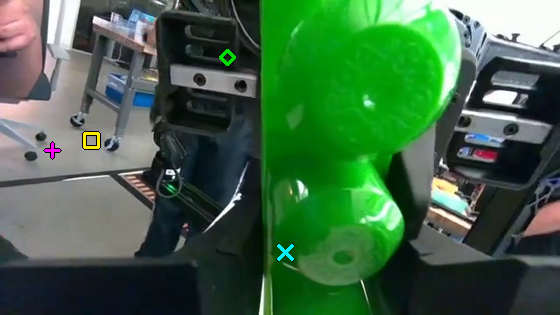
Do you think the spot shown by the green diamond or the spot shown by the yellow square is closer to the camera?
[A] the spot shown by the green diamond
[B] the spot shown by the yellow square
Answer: A
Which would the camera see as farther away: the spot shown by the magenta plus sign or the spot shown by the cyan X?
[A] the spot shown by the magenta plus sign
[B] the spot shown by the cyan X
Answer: A
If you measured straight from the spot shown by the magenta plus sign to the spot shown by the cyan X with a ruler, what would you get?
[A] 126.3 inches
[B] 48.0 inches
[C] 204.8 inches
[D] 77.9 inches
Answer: A
